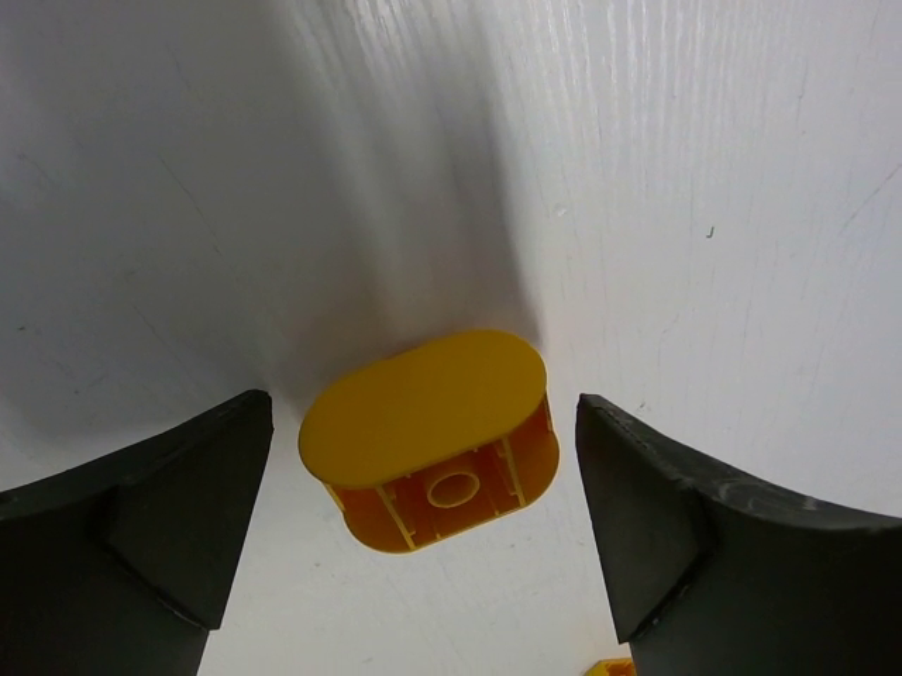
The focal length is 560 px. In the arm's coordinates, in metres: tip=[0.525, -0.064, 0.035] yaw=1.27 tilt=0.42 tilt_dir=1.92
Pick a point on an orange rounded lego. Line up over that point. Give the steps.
Orange rounded lego: pixel (430, 438)
Going straight down, the gripper lands at: (420, 405)
Offset right in the picture ≈ -0.005 m
Offset up in the picture ≈ 0.008 m, after correcting for the viewing angle (in raw pixels, the point is below the landing spot)
Picture right, in the arm's axes = (cos(yaw), sin(yaw)) = (cos(1.27), sin(1.27)) = (0.296, 0.955)
Picture up, in the arm's axes = (-sin(yaw), cos(yaw)) = (-0.955, 0.296)
Move = offset right × picture right + offset up × picture up = -0.005 × (0.296, 0.955) + 0.008 × (-0.955, 0.296) = (-0.009, -0.002) m
Goal = tip + move = (0.525, -0.064) + (-0.009, -0.002) = (0.516, -0.066) m
Distance to move = √((-0.009)² + (-0.002)²) = 0.009 m
Lined up before the move (within 0.02 m)? 0.009 < 0.02, so yes
